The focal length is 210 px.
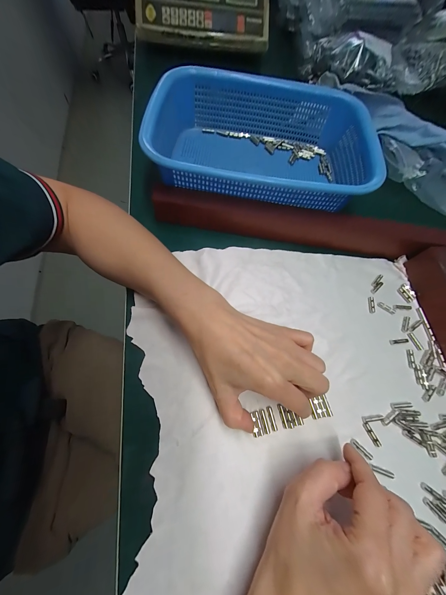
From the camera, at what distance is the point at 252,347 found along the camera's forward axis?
0.561 ft

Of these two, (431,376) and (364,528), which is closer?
(364,528)

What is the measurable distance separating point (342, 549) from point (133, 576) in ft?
0.493

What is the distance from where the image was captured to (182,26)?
0.412 m

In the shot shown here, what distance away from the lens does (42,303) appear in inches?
18.03

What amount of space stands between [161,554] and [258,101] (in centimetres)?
53.0

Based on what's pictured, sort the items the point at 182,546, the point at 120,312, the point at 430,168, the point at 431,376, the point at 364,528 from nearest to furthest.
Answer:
1. the point at 364,528
2. the point at 182,546
3. the point at 431,376
4. the point at 430,168
5. the point at 120,312

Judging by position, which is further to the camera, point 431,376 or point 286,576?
point 431,376

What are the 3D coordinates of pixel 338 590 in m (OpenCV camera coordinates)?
(0.064, 0.163, 0.119)

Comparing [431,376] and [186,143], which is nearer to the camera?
[431,376]

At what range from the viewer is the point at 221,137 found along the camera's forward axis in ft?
1.188

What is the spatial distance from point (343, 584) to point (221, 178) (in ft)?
1.052

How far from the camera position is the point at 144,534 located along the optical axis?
0.542 feet

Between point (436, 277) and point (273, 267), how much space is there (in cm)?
19.1

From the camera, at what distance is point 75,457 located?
303 millimetres

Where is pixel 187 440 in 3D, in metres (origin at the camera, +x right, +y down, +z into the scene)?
(-0.032, 0.129, 0.192)

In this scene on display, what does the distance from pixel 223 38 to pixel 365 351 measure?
0.617 m

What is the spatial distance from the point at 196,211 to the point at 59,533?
44.1 cm

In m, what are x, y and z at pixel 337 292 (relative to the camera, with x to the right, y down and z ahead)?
(0.142, -0.006, 0.264)

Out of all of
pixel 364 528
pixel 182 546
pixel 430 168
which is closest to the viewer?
pixel 364 528

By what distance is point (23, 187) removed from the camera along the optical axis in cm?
17.9

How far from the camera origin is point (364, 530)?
0.412 feet

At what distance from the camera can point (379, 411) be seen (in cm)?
21.3
